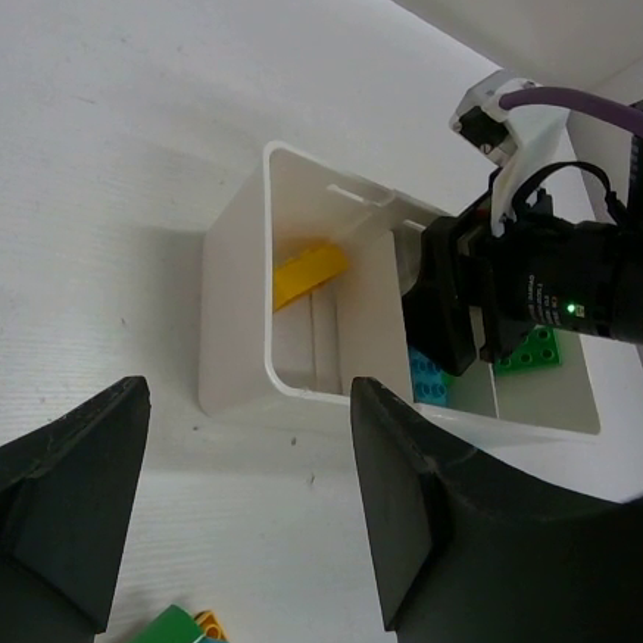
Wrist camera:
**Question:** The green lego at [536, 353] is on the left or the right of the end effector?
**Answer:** right

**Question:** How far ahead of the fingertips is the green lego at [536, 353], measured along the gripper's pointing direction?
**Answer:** 17.8cm

